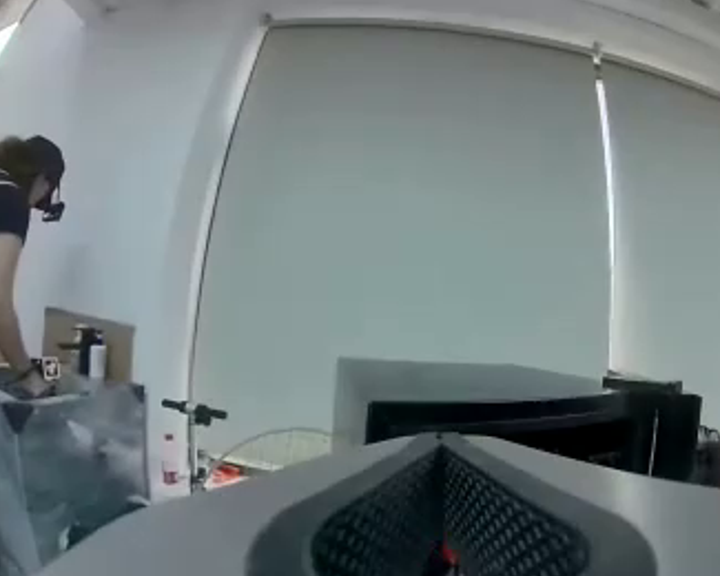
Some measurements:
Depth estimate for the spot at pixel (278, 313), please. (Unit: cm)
138.5
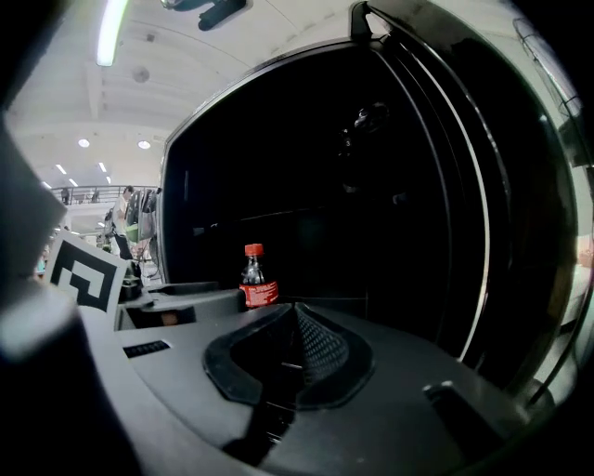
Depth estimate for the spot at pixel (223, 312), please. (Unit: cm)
12.5
